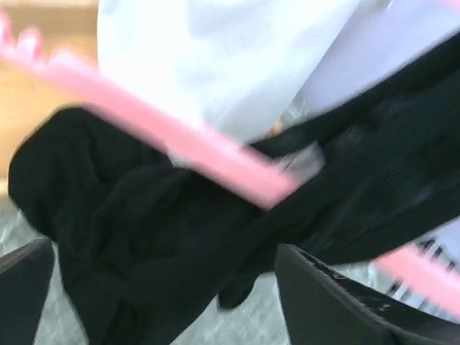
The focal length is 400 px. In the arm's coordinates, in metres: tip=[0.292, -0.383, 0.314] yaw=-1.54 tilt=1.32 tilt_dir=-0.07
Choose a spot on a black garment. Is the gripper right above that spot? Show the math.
Black garment: at (383, 138)
Going straight down, the gripper lands at: (63, 332)
Error right in the picture ≈ 0.067 m
Error up in the picture ≈ 0.038 m
Picture right, in the arm's axes = (cos(yaw), sin(yaw)) = (cos(-1.54), sin(-1.54)) = (0.031, -1.000)
Picture up, in the arm's axes = (-sin(yaw), cos(yaw)) = (1.000, 0.031)
Move = error right * picture right + error up * picture up = 0.067 * (0.031, -1.000) + 0.038 * (1.000, 0.031) = (0.040, -0.066) m
Target = tip + move = (0.292, -0.383) + (0.040, -0.066) = (0.332, -0.449) m
Distance to move = sqrt(0.040^2 + (-0.066)^2) = 0.077 m
Lined up (within 0.02 m)? 0.077 >= 0.02, so no
